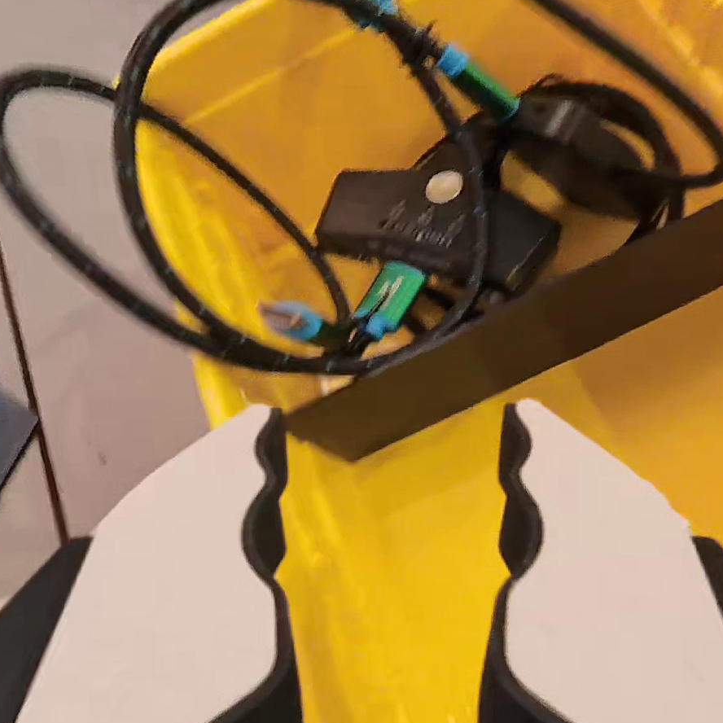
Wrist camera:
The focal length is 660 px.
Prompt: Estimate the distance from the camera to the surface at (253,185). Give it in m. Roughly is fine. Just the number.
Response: 0.30

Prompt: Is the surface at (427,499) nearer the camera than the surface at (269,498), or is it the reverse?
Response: surface at (269,498)

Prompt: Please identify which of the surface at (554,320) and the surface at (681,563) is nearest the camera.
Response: surface at (681,563)

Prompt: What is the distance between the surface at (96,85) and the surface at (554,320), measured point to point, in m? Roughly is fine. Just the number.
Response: 0.17

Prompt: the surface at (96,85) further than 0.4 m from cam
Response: no

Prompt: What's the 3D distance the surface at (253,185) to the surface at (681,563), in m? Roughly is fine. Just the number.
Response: 0.25

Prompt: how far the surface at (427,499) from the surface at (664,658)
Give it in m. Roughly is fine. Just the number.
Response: 0.20

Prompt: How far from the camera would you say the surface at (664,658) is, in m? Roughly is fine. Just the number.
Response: 0.07

